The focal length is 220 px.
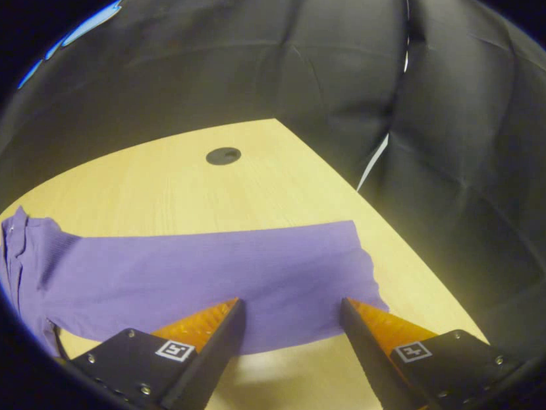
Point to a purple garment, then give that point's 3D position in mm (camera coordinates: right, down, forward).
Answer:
(192, 266), at (-69, 58, 164)

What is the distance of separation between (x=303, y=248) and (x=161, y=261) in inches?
5.09

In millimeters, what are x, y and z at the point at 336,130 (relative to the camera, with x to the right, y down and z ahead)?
(150, -207, 467)

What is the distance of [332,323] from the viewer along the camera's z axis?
0.12 m

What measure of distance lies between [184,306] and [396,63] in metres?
0.64

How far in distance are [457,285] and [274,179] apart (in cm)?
52.0

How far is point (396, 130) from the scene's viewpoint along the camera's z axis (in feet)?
1.33

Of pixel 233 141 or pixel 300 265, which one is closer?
pixel 300 265

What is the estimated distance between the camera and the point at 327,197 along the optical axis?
23.3 cm

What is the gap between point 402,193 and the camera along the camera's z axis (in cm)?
42.1

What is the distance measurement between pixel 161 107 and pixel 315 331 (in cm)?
44.4

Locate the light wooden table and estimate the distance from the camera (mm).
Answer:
[192, 184], 252 mm

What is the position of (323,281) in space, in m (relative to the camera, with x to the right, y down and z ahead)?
(0.039, 0.069, 0.153)

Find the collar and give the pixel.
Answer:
(14,250)

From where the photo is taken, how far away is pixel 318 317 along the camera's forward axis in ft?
0.42

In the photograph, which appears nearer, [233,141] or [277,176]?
[277,176]

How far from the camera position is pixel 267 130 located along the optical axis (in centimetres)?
37.2

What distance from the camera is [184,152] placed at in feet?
1.03

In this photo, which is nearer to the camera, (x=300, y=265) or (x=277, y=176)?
(x=300, y=265)

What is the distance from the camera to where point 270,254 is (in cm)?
17.4
